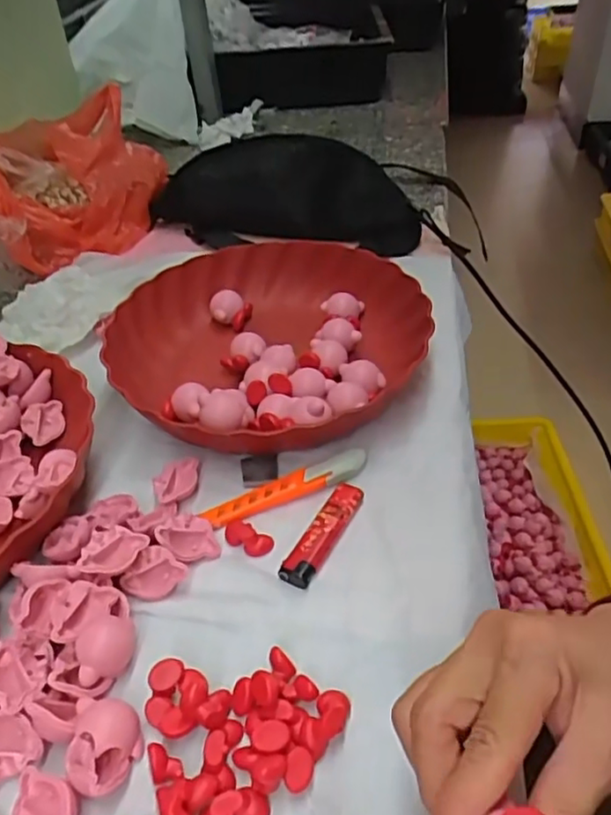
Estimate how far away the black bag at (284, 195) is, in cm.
65.7
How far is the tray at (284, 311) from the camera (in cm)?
49.1
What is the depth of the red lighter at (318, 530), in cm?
37.7
